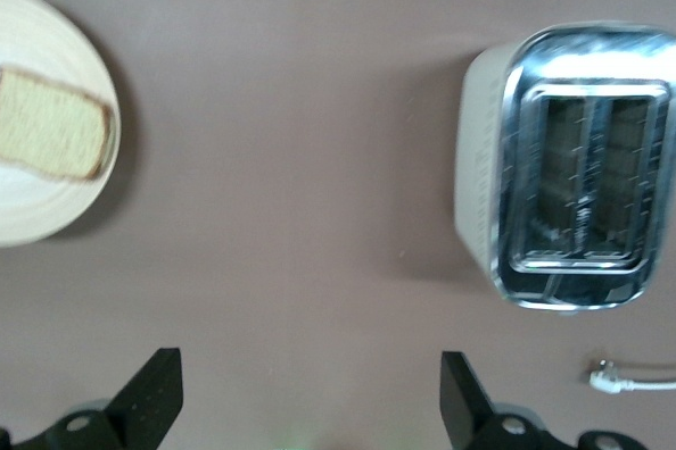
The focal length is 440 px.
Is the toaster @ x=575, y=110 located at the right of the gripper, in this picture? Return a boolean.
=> true
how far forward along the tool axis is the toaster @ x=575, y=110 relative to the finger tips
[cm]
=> about 22.4cm
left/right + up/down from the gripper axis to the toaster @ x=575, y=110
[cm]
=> right by 21.1cm / up by 11.2cm
